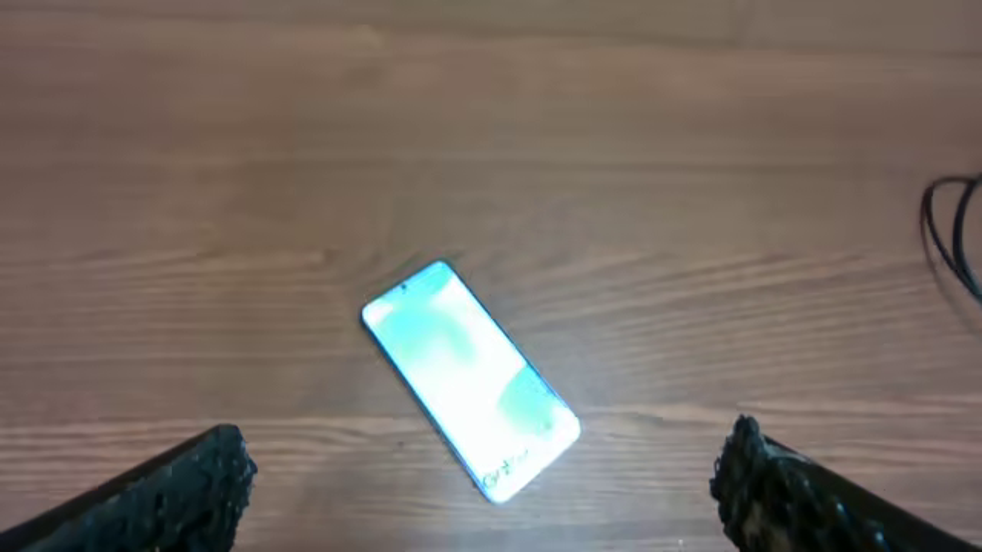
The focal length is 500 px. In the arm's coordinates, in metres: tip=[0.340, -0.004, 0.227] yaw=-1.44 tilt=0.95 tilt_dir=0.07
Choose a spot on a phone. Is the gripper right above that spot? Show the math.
Phone: at (507, 422)
Where the gripper would land: (451, 515)
Gap right in the picture ≈ 0.033 m
Gap up in the picture ≈ 0.055 m
Picture right, in the arm's axes = (cos(yaw), sin(yaw)) = (cos(-1.44), sin(-1.44)) = (0.130, -0.991)
Picture up, in the arm's axes = (-sin(yaw), cos(yaw)) = (0.991, 0.130)
Move = gap right × picture right + gap up × picture up = 0.033 × (0.130, -0.991) + 0.055 × (0.991, 0.130) = (0.059, -0.026) m
New position = tip + move = (0.340, -0.004) + (0.059, -0.026) = (0.399, -0.030) m
Distance to move = √(0.059² + (-0.026)²) = 0.064 m
Lined up (within 0.02 m)? 0.064 ≥ 0.02, so no
